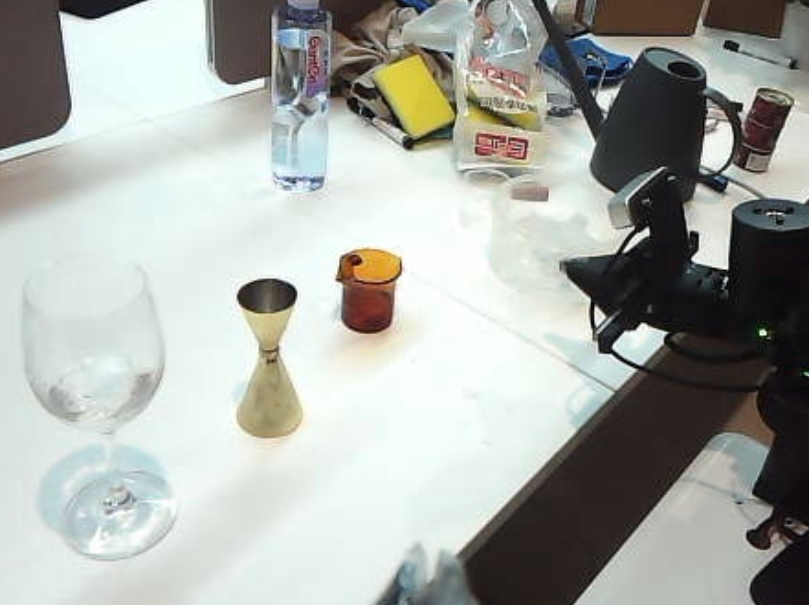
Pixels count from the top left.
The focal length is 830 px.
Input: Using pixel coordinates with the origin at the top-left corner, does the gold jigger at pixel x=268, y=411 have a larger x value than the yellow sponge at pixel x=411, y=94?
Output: no
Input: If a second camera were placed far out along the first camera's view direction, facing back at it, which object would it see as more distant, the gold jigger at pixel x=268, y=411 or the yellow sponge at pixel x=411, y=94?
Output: the gold jigger
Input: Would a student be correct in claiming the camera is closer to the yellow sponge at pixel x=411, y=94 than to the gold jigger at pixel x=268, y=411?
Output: no
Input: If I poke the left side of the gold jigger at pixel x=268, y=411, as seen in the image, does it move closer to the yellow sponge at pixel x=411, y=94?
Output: yes
